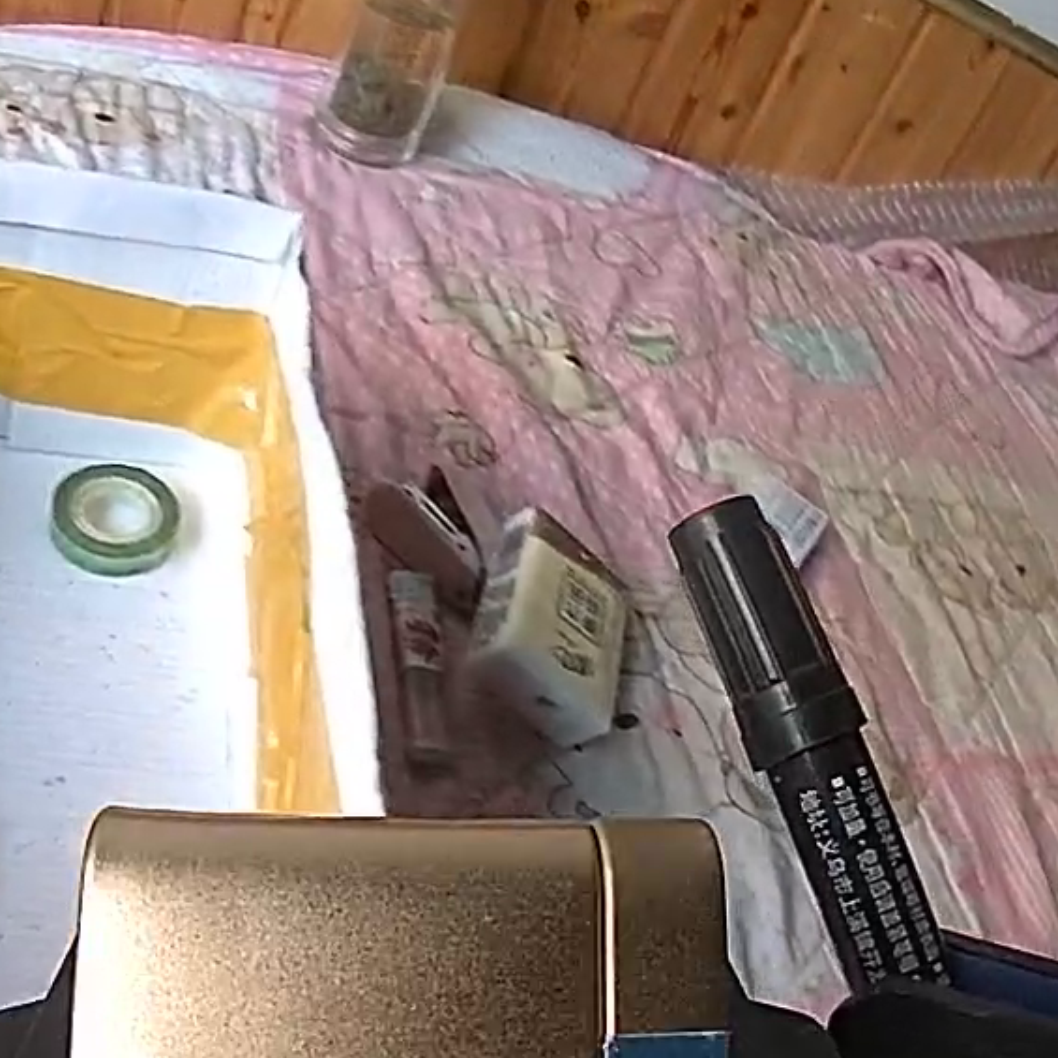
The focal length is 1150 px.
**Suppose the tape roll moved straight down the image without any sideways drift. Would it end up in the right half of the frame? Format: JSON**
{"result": "no"}

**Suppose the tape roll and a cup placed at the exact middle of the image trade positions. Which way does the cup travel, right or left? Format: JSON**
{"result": "left"}

